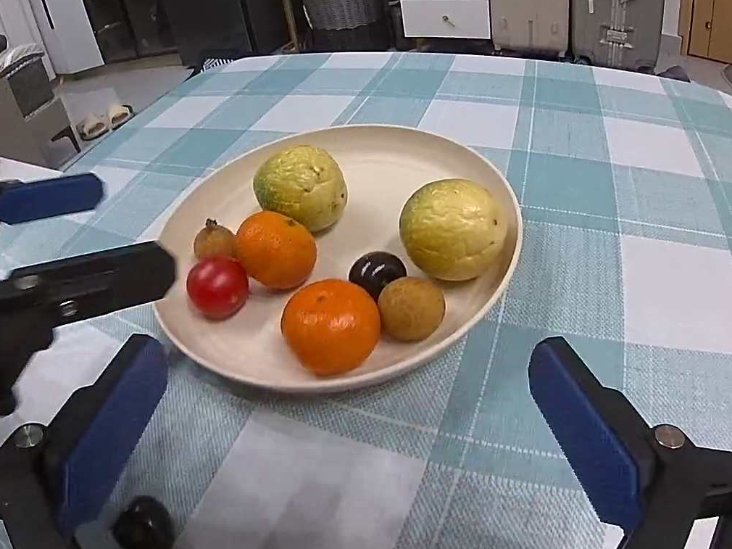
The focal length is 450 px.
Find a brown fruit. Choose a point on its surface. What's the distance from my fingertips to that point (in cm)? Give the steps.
Where the fingertips would meet: pixel (352, 342), depth ≈ 12.9 cm
Brown fruit: pixel (412, 307), depth ≈ 18.8 cm
Forward = object depth - fingertip depth = 18.8 - 12.9 = 5.9 cm
Right of the fingertips ≈ 2.6 cm
Down from the fingertips ≈ 0.1 cm
Straight-line distance = sqrt(forward^2 + right^2 + down^2) = sqrt(5.9^2 + 2.6^2 + 0.1^2) = 6.4 cm
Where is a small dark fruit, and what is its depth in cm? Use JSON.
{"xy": [143, 525], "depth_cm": 13.3}
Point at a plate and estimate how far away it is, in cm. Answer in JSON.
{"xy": [383, 171], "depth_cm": 31.0}
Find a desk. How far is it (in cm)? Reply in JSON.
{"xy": [691, 226], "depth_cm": 22.9}
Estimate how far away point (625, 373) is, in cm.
16.9
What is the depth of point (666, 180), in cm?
26.7
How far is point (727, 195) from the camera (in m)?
0.243
